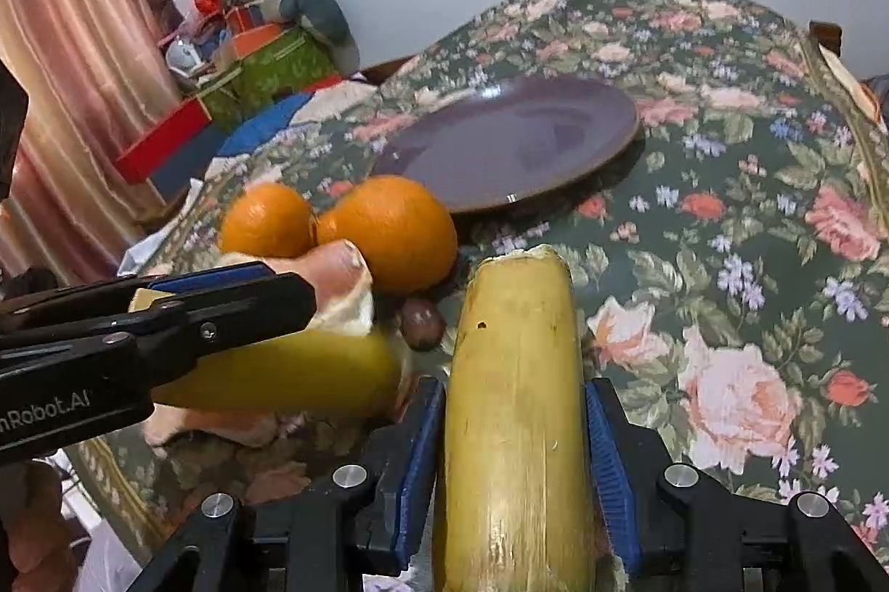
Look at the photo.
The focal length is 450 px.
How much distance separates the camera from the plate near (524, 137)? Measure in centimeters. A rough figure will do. Close to 31cm.
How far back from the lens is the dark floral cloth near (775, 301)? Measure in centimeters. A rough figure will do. Around 18cm.
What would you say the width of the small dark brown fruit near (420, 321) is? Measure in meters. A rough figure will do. My estimate is 0.02m.
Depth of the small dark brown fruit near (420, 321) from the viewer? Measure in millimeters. I'd say 199mm.
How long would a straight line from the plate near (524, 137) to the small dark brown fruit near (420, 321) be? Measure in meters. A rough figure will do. Looks like 0.18m.
